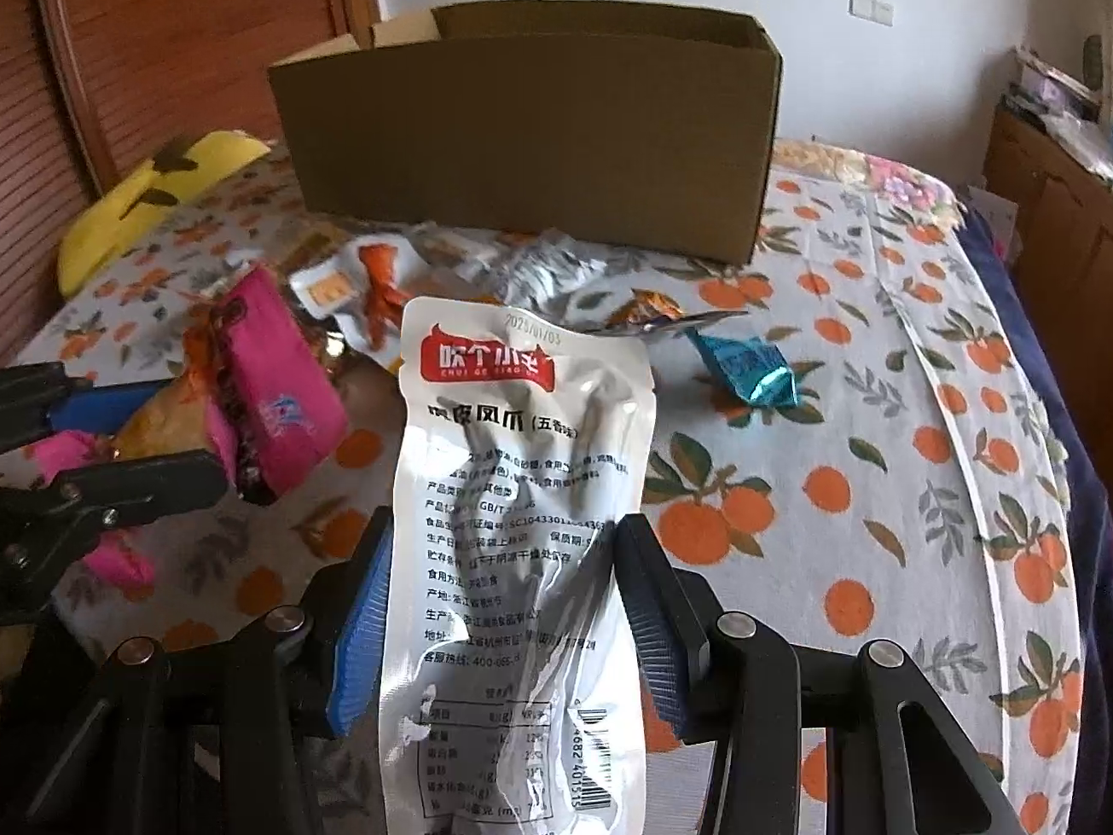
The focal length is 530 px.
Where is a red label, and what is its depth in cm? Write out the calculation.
Pixel: (449, 356)
Endpoints: (420, 352), (553, 363)
Apparent size = √((553 - 420)² + (363 - 352)²) = 133 px
Real size ≈ 3.5 cm
Depth = focal length · real size / apparent size = 530 · 3.5 / 133 = 13.9 cm
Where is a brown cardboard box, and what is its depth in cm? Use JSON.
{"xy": [619, 122], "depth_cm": 23.3}
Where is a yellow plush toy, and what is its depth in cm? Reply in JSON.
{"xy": [183, 168], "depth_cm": 59.1}
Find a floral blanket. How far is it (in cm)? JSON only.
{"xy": [899, 507], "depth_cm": 15.7}
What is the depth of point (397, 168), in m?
0.301
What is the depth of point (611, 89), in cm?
22.1
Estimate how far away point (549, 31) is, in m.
0.397
